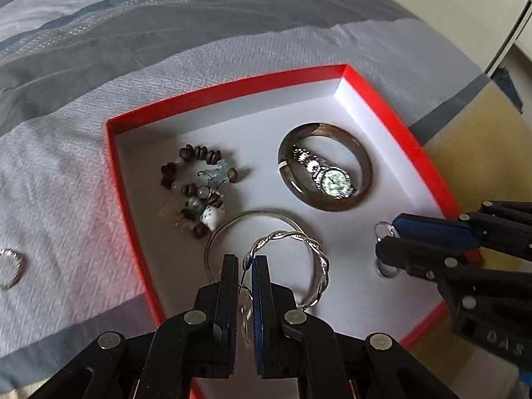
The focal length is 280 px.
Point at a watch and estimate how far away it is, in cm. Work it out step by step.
Location: (331, 179)
Edge pixels: (295, 159), (352, 192)
Size in the image = √((352 − 295)² + (192 − 159)²) = 66 px
Physical size ≈ 4.8 cm
Distance = focal length × physical size / size in the image = 280 × 4.8 / 66 = 20.4 cm
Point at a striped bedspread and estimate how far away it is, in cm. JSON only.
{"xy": [110, 17], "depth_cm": 29.1}
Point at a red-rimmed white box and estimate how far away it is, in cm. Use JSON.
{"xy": [244, 118], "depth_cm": 21.6}
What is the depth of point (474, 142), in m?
0.25
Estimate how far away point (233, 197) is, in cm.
18.5
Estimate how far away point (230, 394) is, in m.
0.12
